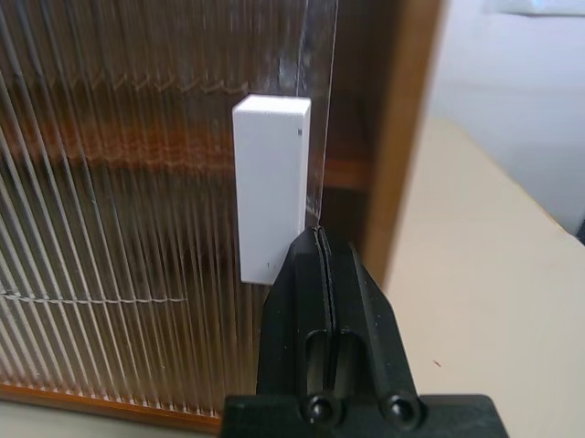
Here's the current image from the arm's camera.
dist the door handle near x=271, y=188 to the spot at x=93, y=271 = 76 millimeters
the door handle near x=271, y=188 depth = 89 millimeters
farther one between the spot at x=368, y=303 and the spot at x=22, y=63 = the spot at x=22, y=63
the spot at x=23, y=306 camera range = 140 millimeters
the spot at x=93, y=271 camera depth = 124 millimeters
